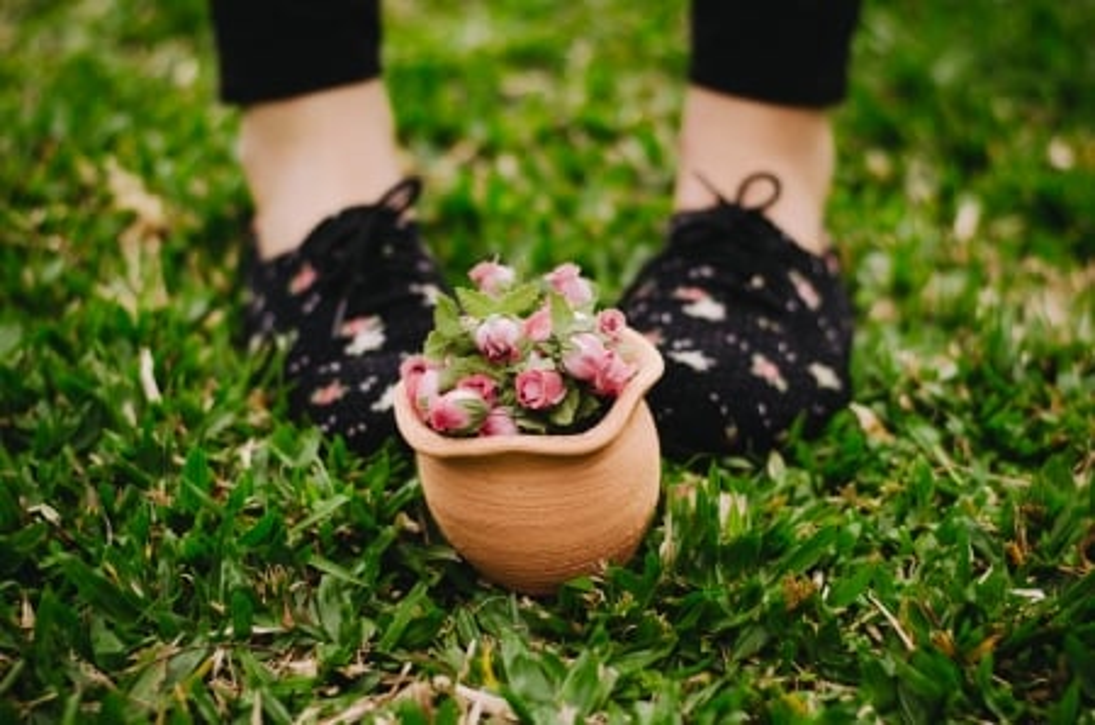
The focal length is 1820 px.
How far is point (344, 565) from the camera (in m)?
0.71
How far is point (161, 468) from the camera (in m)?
0.76
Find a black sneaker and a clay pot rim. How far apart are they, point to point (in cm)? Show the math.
Black sneaker: pixel (740, 332), depth ≈ 78.0 cm
Clay pot rim: pixel (541, 441), depth ≈ 63.9 cm
Gap in the image plane ≈ 9.4 cm
Depth gap = 78.0 − 63.9 = 14.1 cm
Total distance = √(gap in the image plane² + depth gap²) = √(9.4² + 14.1²) = 16.9 cm
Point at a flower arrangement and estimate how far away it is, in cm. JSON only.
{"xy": [519, 356], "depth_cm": 65.2}
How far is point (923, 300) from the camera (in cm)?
90.6
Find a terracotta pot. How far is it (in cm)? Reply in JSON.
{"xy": [546, 487], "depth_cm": 65.4}
